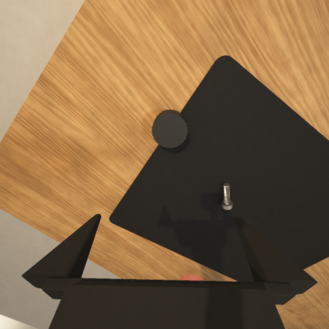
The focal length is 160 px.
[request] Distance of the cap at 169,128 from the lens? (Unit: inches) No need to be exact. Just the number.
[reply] 10
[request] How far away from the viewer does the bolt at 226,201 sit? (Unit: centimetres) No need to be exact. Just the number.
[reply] 34
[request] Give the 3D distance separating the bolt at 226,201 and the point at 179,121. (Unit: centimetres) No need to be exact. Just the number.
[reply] 20
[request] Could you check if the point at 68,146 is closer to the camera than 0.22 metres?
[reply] No.
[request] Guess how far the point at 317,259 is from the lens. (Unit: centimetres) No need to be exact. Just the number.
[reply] 44
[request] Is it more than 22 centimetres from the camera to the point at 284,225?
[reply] Yes.
